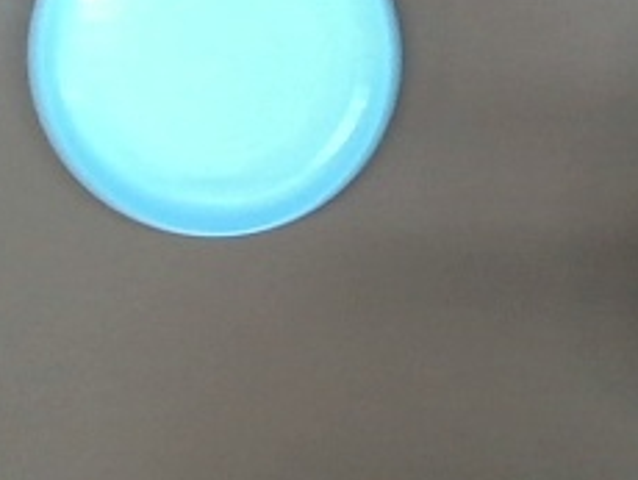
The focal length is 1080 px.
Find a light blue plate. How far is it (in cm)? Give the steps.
Position in the image: (214, 54)
Edges: (29, 55), (400, 55)
Apparent span = 400 - 29 = 371 px
Real span ≈ 19.2 cm
Distance = focal length × real span / apparent span = 1080 × 19.2 / 371 = 55.9 cm
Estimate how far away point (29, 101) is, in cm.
56.7
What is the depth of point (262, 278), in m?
0.594
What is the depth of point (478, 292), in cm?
60.9
